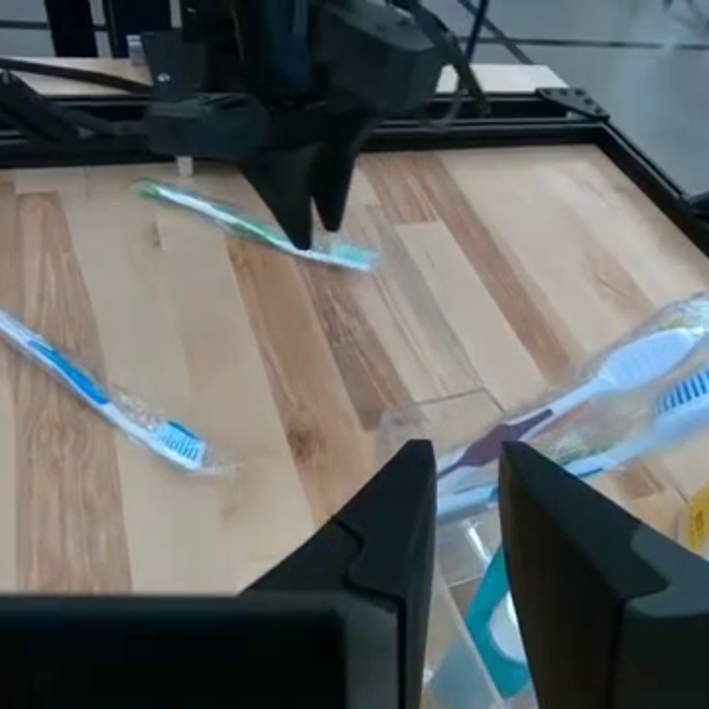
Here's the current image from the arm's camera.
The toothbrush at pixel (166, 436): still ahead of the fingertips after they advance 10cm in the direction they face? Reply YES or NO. YES.
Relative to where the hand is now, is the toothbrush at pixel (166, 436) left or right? Left.
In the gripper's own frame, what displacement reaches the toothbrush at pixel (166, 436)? 13.5cm to the left, then 9.8cm down, then 20.0cm forward.
